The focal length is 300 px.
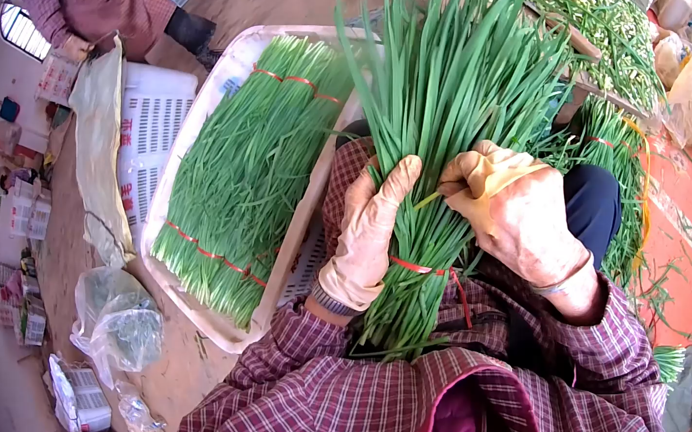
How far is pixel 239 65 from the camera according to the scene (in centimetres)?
73.9

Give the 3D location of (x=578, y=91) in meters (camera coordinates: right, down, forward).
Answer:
(0.489, -0.273, 0.456)

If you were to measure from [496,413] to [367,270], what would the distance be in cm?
16.1

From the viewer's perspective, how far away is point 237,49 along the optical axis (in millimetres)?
695

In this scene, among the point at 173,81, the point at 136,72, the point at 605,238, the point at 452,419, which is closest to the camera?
the point at 452,419

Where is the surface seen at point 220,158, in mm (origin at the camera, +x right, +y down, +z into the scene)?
(-267, -120, 584)

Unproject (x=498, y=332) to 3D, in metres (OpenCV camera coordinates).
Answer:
(0.182, 0.145, 0.311)

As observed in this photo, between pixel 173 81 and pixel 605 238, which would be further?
pixel 173 81

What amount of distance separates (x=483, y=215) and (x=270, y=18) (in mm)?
1485

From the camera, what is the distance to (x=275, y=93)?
619 mm

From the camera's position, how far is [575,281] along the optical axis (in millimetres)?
180

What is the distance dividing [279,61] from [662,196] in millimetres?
1109

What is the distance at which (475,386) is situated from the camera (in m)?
0.19

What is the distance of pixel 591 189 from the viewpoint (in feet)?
1.02

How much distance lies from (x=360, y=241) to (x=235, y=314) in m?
0.42

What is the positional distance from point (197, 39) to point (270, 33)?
749mm

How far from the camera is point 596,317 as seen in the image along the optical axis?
17.9 cm

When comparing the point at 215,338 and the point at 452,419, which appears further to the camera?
the point at 215,338

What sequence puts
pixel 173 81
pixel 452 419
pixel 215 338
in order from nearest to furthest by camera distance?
1. pixel 452 419
2. pixel 215 338
3. pixel 173 81

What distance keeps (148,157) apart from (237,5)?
1193mm

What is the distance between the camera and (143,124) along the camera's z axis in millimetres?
772

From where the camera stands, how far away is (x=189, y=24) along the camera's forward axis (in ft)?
3.29

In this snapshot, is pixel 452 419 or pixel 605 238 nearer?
pixel 452 419
